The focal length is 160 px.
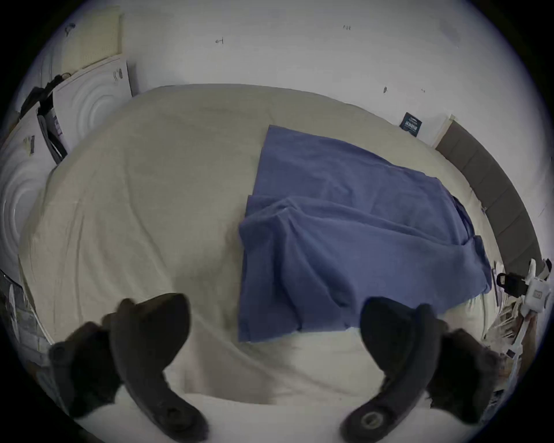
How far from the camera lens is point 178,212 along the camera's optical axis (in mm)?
169

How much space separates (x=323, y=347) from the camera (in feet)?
0.397

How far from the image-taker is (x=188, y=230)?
15.9 centimetres

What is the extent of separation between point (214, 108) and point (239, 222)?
0.371m

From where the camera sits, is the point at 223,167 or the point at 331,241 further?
the point at 223,167

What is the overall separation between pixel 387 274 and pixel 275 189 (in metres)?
0.178

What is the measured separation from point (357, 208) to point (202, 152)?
24.7cm

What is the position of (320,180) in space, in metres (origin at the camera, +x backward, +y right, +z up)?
(-0.223, 0.062, 0.060)

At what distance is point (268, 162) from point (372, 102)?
0.988 meters

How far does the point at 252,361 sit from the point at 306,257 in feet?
0.361

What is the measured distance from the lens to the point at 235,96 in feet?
1.449

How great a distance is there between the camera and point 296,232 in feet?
0.524

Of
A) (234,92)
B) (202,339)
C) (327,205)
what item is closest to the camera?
(202,339)

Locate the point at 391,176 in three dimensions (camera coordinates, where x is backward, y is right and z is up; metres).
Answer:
(-0.275, 0.234, 0.094)

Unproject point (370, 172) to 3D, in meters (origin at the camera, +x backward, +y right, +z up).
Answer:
(-0.266, 0.173, 0.093)

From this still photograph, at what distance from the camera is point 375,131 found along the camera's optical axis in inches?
18.33

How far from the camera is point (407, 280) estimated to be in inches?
6.51

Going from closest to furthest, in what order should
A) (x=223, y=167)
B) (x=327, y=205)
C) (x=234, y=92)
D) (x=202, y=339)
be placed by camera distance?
1. (x=202, y=339)
2. (x=327, y=205)
3. (x=223, y=167)
4. (x=234, y=92)

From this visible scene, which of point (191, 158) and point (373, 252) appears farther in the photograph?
point (191, 158)

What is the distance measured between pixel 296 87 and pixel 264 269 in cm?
97.4

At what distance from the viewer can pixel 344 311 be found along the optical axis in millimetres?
140

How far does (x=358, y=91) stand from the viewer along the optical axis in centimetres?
67.1

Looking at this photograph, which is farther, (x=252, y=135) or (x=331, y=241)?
(x=252, y=135)
